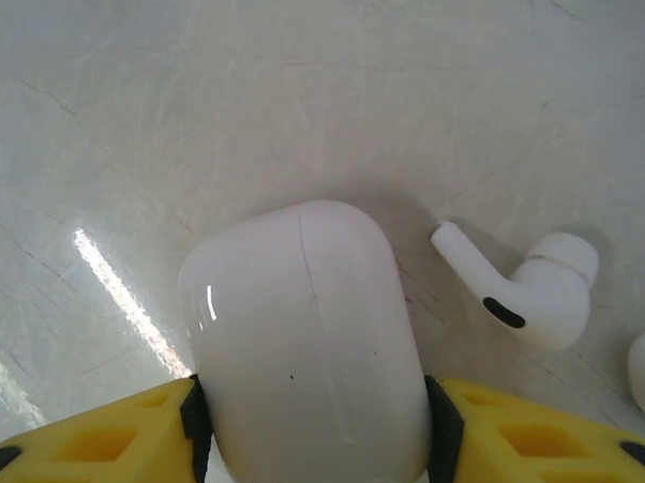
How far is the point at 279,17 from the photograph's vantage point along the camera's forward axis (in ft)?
0.30

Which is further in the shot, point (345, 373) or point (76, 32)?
point (76, 32)

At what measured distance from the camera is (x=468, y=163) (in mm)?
90

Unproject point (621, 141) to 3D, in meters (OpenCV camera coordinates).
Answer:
(0.060, -0.020, 0.086)

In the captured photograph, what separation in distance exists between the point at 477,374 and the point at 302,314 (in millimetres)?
44

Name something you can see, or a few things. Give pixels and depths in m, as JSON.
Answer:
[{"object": "charging case", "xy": [309, 348], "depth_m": 0.076}]

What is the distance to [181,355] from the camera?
0.330 feet

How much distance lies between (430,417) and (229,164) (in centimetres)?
6.9

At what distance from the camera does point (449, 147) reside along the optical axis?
90 mm

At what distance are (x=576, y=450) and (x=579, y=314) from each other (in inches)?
0.93

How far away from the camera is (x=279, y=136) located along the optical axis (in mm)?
94

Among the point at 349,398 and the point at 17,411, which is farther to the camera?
the point at 17,411

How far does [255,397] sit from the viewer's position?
7.9 centimetres

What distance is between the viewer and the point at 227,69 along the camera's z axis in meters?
0.09

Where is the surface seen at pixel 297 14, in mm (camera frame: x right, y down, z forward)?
(-6, -50, 92)

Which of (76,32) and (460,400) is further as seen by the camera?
(76,32)

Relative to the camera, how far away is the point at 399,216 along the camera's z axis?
0.303ft

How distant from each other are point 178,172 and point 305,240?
4.0 centimetres
